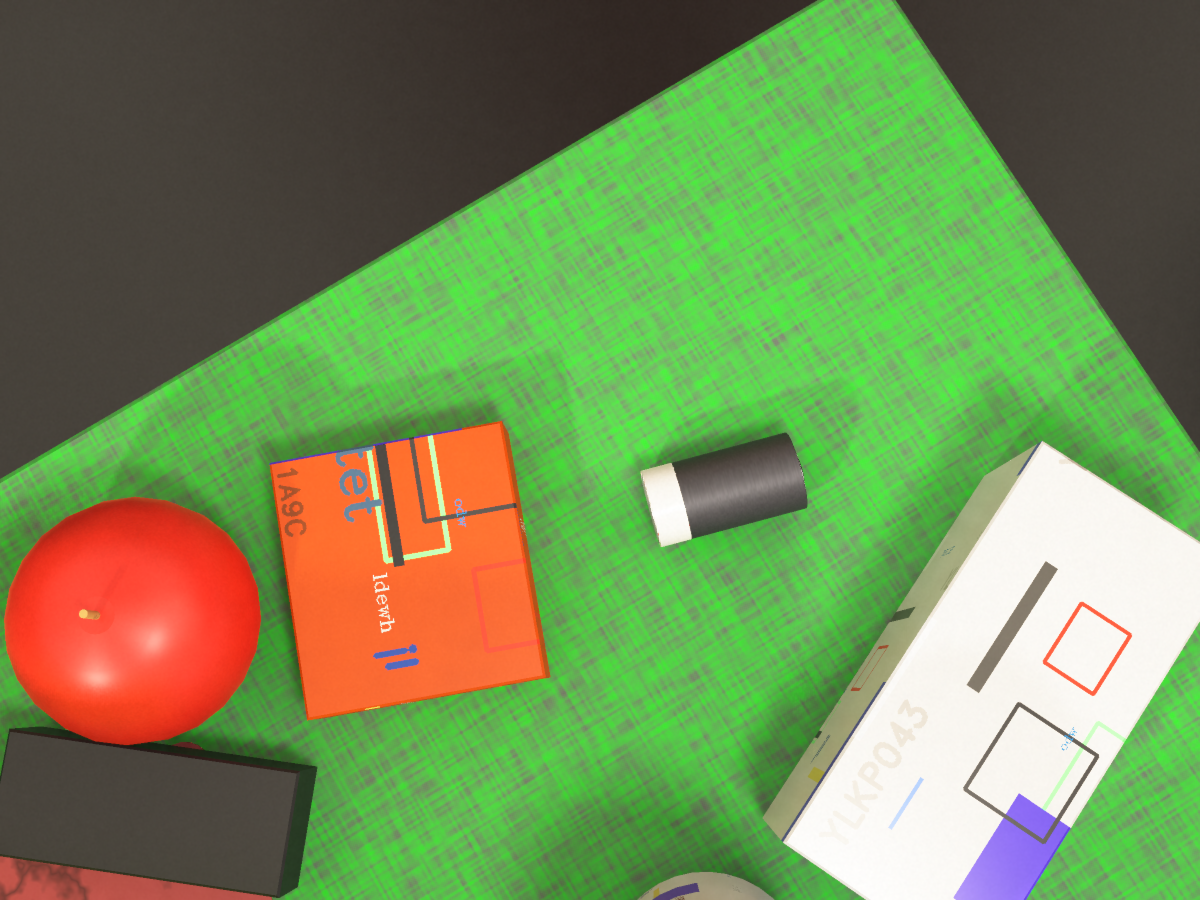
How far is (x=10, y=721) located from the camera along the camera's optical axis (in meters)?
0.516

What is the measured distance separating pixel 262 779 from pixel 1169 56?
47.67 inches

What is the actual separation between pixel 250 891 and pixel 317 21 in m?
1.112

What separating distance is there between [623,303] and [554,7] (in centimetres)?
97.4

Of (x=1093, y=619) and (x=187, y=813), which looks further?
(x=187, y=813)

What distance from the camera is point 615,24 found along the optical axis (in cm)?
143.0

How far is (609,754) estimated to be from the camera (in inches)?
20.01

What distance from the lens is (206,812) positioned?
0.481m

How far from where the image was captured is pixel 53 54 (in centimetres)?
144.2

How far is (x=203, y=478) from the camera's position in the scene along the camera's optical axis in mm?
526

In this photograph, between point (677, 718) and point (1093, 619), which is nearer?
point (1093, 619)

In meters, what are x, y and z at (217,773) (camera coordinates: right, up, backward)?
(-0.120, -0.101, -0.483)

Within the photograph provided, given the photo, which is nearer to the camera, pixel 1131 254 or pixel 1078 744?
pixel 1078 744

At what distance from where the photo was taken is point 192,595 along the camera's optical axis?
457mm

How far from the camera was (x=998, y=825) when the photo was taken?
1.395ft

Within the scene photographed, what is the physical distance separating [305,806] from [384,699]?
0.047 metres

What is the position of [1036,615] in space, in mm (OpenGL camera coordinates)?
(123, -47, -433)
